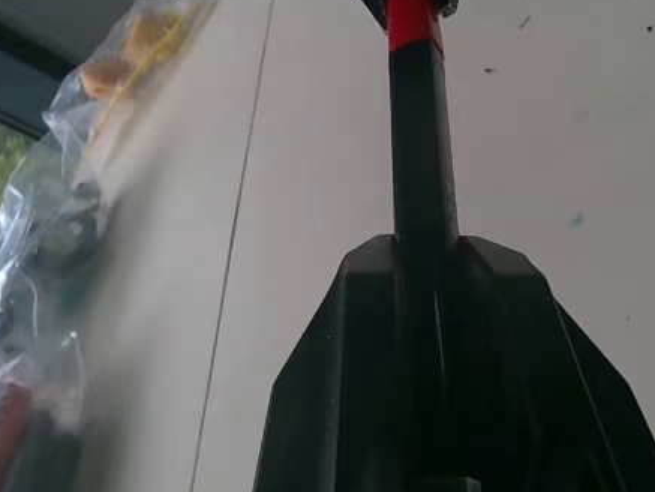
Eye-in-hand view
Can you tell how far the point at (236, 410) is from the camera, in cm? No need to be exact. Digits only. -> 28
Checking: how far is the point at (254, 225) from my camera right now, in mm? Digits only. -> 331
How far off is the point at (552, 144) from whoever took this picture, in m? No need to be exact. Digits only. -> 0.19
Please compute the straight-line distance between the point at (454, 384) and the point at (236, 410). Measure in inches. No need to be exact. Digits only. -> 8
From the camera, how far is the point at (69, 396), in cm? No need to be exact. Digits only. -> 40
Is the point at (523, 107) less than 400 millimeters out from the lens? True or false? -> true
